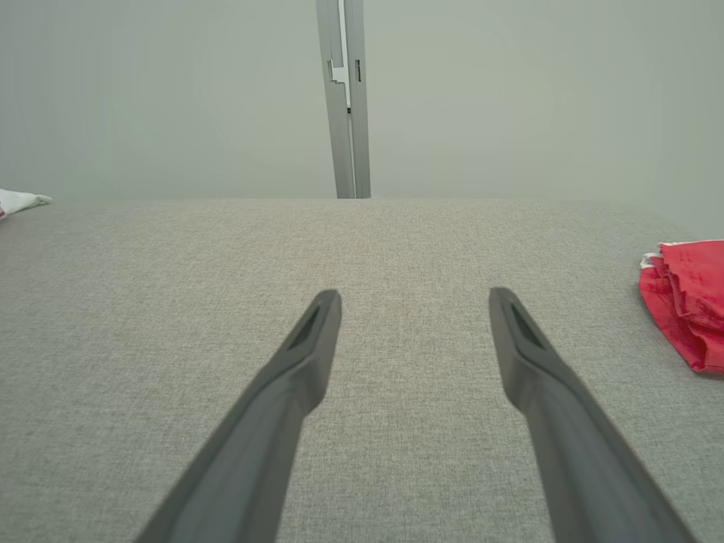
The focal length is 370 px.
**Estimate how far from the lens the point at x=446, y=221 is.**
around 403 mm

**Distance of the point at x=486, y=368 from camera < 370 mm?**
yep

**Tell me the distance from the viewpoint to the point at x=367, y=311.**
around 276 mm

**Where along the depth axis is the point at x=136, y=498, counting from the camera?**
around 184 mm

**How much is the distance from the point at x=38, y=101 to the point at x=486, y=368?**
around 910 mm

